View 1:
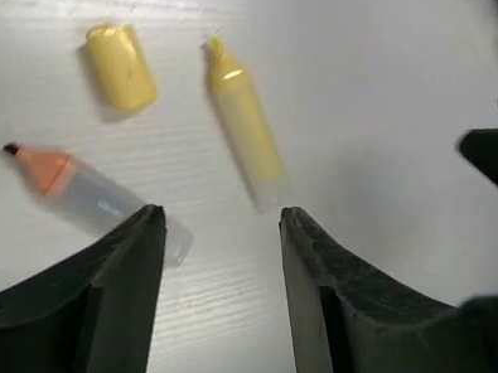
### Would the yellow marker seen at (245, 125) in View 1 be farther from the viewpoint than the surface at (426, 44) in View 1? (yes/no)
no

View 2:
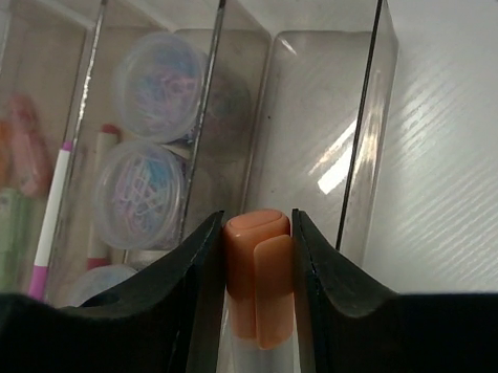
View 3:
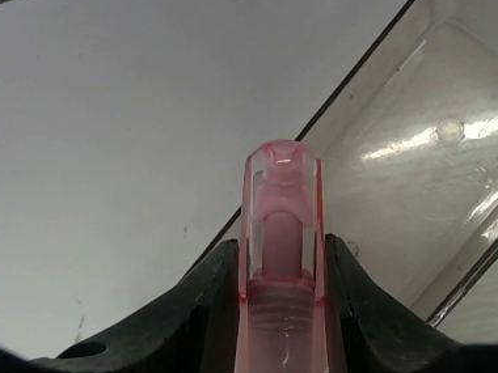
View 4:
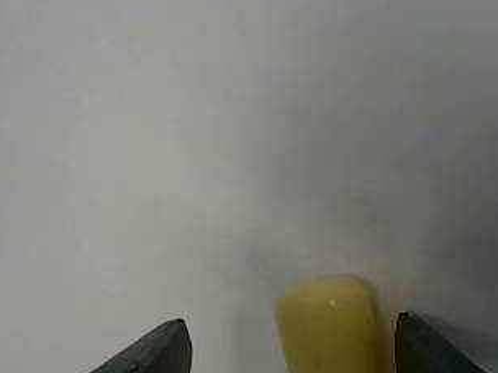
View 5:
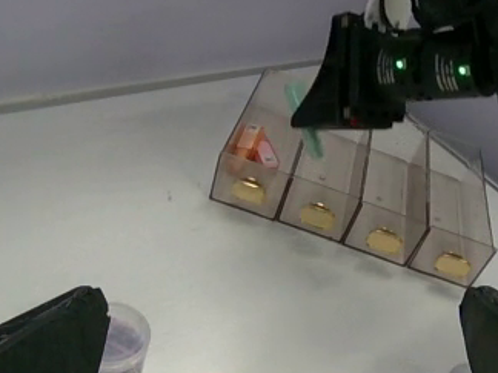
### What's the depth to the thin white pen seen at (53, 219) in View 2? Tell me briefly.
I'd estimate 12.4 inches.

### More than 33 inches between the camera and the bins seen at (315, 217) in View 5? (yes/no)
no

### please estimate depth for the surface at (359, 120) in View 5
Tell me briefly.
Somewhere near 21.0 inches.

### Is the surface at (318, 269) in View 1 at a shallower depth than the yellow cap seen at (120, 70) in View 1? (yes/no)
yes

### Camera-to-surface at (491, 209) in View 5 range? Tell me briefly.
Looks like 31.7 inches.

